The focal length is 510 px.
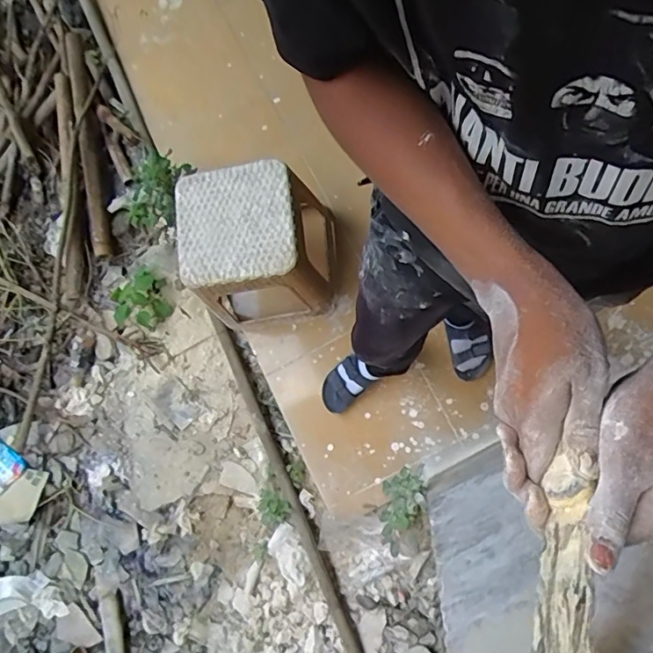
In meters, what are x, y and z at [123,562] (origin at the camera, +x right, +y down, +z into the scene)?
(-0.556, 0.650, 1.406)

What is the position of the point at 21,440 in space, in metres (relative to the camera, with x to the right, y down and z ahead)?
(-0.852, 0.320, 1.445)

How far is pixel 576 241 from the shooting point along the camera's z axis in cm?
38.4

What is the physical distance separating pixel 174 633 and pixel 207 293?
3.062 ft

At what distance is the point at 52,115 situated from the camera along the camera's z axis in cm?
163.3

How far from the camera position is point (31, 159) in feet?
5.293

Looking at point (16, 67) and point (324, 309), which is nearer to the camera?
point (324, 309)

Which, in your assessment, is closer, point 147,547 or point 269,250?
point 269,250

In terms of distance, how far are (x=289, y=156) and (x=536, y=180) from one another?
1.269 meters

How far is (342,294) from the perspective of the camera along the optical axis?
1.414 meters

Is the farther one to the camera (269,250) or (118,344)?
(118,344)

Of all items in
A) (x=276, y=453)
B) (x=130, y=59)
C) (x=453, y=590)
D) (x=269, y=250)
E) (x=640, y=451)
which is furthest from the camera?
(x=130, y=59)

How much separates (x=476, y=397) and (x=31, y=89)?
1.643 m

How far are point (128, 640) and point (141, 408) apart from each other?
625 mm

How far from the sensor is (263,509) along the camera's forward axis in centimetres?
135.7

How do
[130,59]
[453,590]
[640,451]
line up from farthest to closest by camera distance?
[130,59], [453,590], [640,451]

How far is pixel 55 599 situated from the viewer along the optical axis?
55.51 inches

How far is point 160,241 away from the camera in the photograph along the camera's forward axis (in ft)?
5.059

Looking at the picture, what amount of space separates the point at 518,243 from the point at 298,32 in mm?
198

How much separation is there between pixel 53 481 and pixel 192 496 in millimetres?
394

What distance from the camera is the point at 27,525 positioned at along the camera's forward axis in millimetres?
1435

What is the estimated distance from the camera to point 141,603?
1394 mm

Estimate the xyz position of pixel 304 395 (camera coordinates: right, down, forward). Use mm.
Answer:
(-59, 190, 1403)
